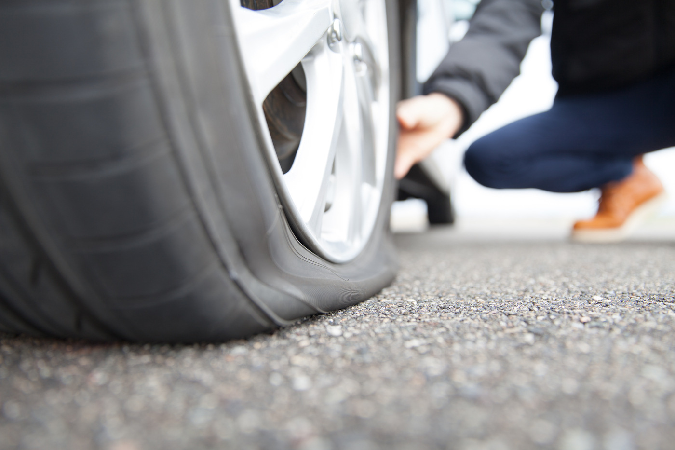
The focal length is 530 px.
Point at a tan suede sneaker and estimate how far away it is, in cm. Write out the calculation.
Position in the image: (622, 207)
Endpoints: (579, 241), (655, 177)
Size in the image = sqrt((655 - 579)**2 + (241 - 177)**2) = 99 px
True size ~ 22.3 cm
Depth = focal length * true size / size in the image = 530 * 22.3 / 99 = 119.4 cm
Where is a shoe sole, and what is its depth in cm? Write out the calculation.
Position in the image: (624, 227)
Endpoints: (574, 241), (667, 198)
Size in the image = sqrt((667 - 574)**2 + (241 - 198)**2) = 102 px
True size ~ 22.7 cm
Depth = focal length * true size / size in the image = 530 * 22.7 / 102 = 118.0 cm
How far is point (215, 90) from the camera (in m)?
0.425
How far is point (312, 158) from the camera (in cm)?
57.5
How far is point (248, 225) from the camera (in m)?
0.450
